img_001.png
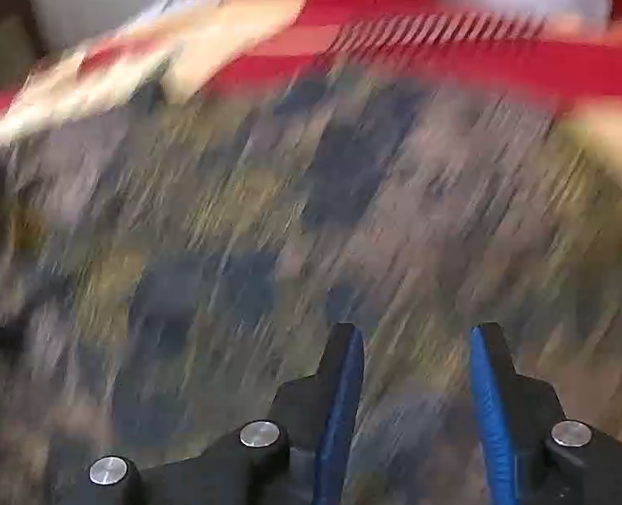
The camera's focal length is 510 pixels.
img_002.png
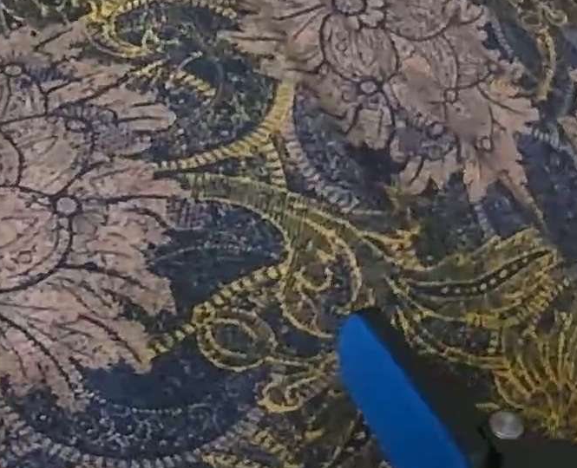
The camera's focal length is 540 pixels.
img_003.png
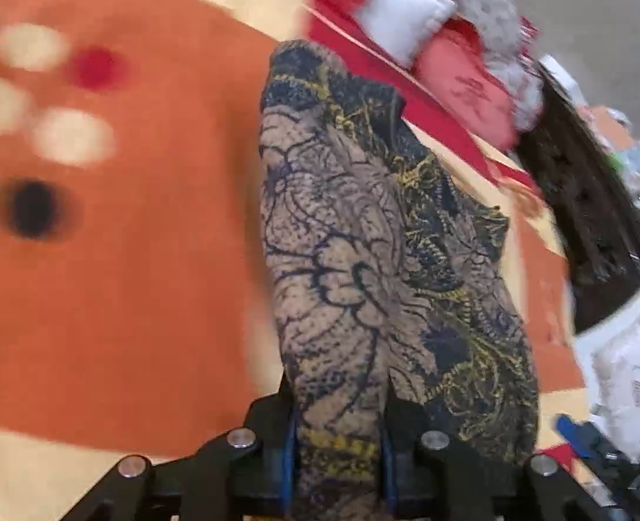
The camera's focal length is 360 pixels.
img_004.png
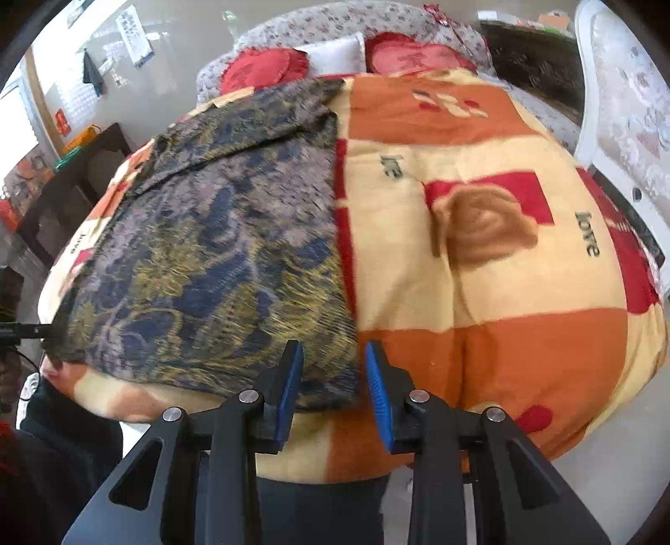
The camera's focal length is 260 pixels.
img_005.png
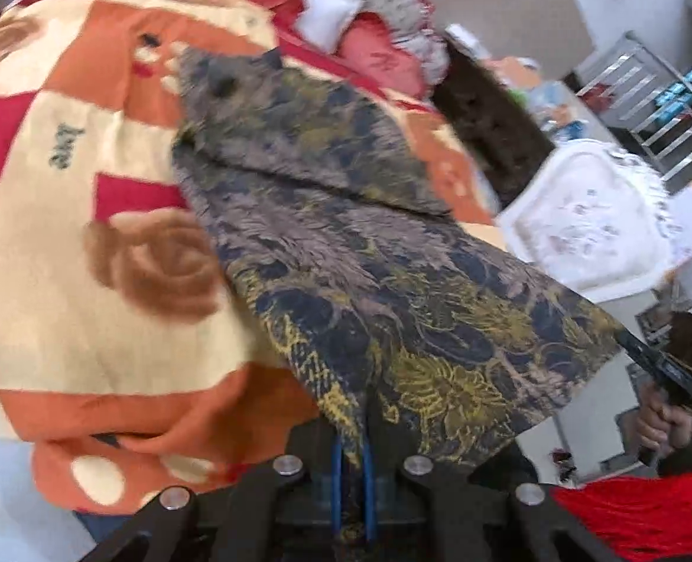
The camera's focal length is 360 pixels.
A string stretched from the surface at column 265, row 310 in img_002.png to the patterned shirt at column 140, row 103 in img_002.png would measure 7cm.
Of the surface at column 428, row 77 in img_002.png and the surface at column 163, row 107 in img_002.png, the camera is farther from the surface at column 428, row 77 in img_002.png.
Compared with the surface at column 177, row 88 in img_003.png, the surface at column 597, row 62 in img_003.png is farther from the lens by 89cm.
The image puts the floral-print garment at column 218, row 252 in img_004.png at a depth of 20cm.
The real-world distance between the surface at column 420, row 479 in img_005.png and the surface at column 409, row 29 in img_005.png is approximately 150cm.
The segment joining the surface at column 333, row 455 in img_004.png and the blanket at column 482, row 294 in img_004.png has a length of 17cm.
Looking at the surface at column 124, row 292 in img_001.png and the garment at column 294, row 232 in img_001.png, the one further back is the surface at column 124, row 292 in img_001.png.
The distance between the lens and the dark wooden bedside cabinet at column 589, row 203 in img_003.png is 95cm.
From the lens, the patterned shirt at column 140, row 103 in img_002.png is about 16cm away.
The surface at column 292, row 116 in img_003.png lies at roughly 13cm from the camera.
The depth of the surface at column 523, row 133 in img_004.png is 26cm.
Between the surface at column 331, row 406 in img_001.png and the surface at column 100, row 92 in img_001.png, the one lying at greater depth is the surface at column 100, row 92 in img_001.png.
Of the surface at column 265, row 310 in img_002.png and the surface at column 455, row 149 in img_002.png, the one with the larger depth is the surface at column 455, row 149 in img_002.png.
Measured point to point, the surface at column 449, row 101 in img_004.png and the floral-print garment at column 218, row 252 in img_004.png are 44cm apart.
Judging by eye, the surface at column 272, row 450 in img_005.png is 23cm from the camera.
